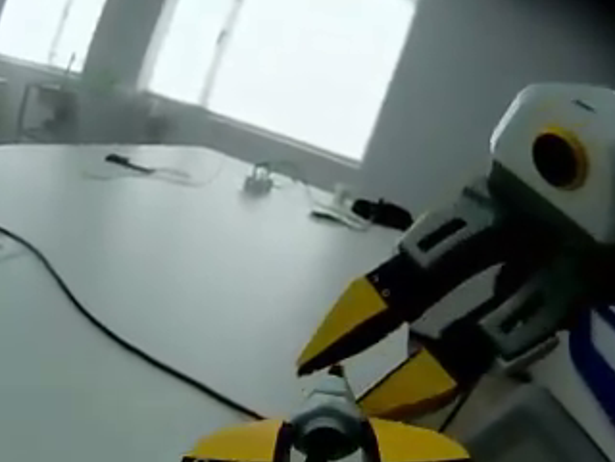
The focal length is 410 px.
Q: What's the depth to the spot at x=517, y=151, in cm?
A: approx. 16 cm
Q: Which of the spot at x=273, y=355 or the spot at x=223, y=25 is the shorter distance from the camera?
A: the spot at x=273, y=355
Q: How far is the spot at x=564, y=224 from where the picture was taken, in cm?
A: approx. 15 cm
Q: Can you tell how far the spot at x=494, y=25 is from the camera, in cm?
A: approx. 205 cm
